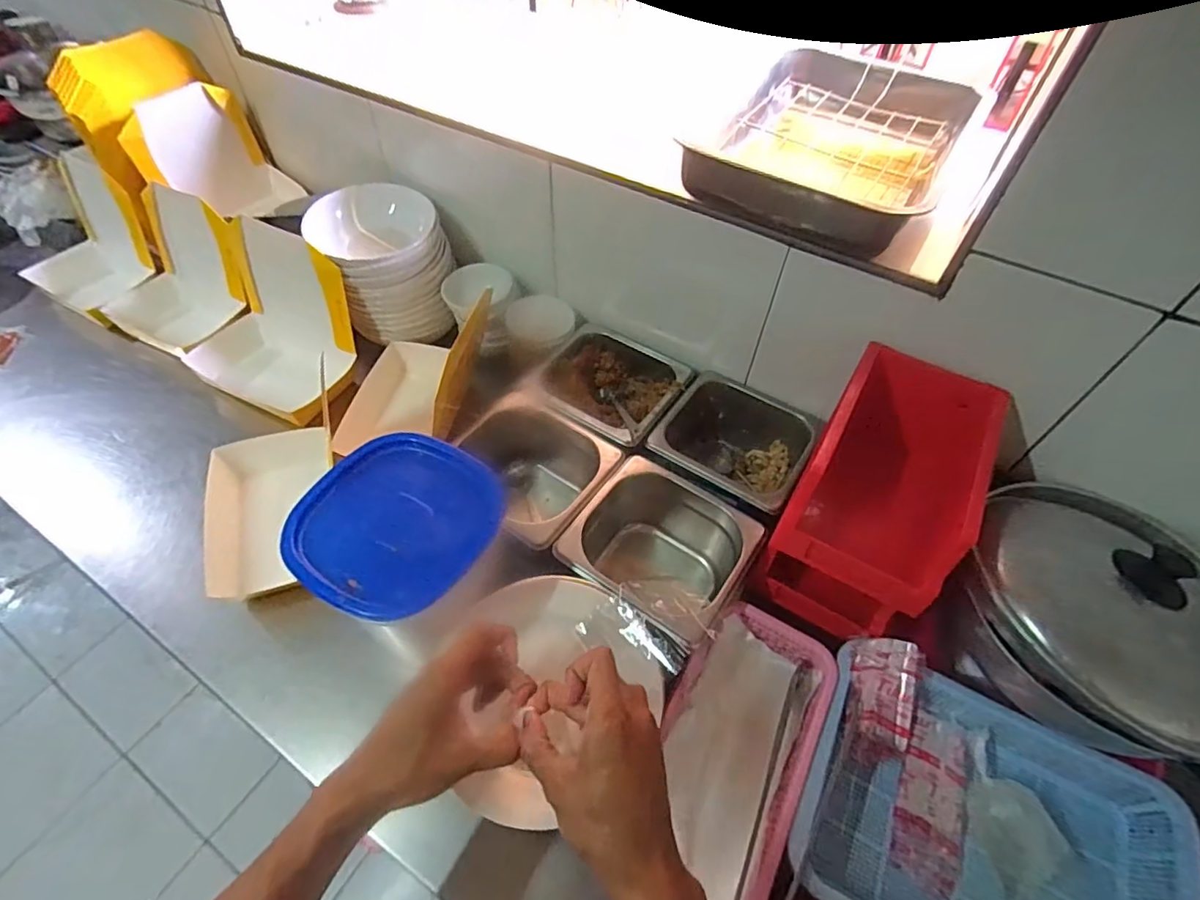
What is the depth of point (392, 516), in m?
0.482
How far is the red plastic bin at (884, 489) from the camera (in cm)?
56.7
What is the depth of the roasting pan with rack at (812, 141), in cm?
62.1
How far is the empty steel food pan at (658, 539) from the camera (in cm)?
62.3
